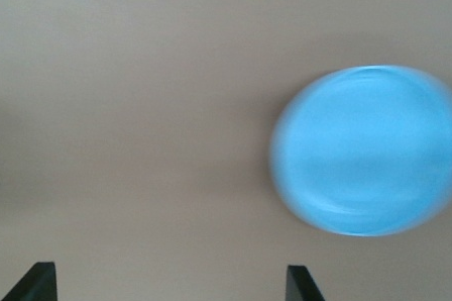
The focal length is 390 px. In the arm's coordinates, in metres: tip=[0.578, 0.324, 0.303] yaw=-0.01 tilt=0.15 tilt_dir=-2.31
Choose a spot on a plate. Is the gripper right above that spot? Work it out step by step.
Plate: at (369, 151)
Where the gripper would land: (214, 120)
Offset right in the picture: about 0.183 m
Offset up in the picture: about -0.034 m
Picture right, in the arm's axes = (cos(yaw), sin(yaw)) = (cos(-0.01), sin(-0.01)) = (1.000, -0.010)
Picture up, in the arm's axes = (-sin(yaw), cos(yaw)) = (0.010, 1.000)
Move = offset right * picture right + offset up * picture up = 0.183 * (1.000, -0.010) + (-0.034) * (0.010, 1.000) = (0.183, -0.036) m
Target = tip + move = (0.578, 0.324) + (0.183, -0.036) = (0.761, 0.288) m
Distance to move = sqrt(0.183^2 + (-0.036)^2) = 0.187 m
Lined up (within 0.02 m)? 0.187 >= 0.02, so no
